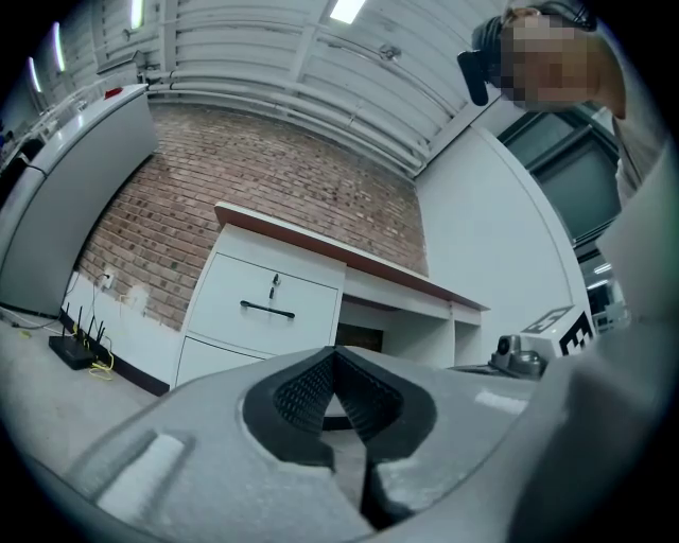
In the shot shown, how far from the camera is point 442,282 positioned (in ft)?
4.190

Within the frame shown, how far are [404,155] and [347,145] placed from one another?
0.693 m

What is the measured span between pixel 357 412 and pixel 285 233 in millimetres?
345

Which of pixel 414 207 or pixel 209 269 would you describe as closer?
pixel 209 269

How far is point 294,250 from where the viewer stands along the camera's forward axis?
1.266 ft

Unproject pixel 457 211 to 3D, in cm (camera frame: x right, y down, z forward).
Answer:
(118.8, -56.3, 128.1)

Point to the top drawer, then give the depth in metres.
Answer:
[264,302], 0.321 metres

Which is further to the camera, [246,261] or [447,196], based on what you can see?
[447,196]

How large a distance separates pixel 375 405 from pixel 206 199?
49.82 inches

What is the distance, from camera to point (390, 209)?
59.56 inches

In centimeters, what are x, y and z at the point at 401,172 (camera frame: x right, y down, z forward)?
(93.0, -136.6, 195.0)

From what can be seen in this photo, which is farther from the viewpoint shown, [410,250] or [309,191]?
[410,250]

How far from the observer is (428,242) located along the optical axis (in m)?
1.561

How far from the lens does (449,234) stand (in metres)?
1.328

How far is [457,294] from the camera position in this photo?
51.8 cm

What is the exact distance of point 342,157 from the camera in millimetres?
1511

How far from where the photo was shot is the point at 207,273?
289mm

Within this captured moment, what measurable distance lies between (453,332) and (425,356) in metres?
0.169
